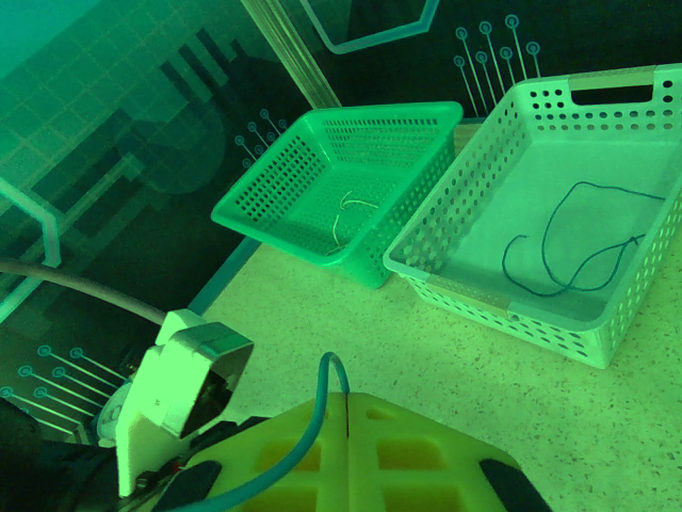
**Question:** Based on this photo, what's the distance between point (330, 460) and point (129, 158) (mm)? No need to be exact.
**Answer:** Straight line: 698 millimetres.

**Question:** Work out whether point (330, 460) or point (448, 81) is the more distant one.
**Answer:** Point (448, 81), by depth.

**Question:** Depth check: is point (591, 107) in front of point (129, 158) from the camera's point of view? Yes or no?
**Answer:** Yes

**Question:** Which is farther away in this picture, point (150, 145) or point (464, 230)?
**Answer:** It would be point (150, 145).

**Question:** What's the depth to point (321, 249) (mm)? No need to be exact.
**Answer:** The camera is 627 millimetres from point (321, 249).

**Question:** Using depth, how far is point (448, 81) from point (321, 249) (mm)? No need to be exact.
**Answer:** roughly 328 millimetres

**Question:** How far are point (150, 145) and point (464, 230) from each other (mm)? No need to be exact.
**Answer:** approx 505 millimetres

